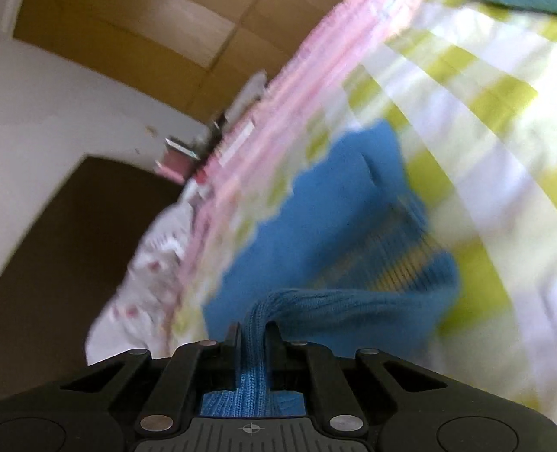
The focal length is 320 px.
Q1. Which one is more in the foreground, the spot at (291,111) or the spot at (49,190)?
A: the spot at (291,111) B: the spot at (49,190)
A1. A

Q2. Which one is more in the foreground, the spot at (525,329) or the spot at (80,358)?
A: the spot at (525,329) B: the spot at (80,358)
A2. A

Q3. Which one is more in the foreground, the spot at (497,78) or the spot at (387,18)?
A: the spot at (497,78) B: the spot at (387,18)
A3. A

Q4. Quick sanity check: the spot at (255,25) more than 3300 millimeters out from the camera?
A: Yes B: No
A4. B

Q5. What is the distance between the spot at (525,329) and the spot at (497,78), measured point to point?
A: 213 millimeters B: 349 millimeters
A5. A

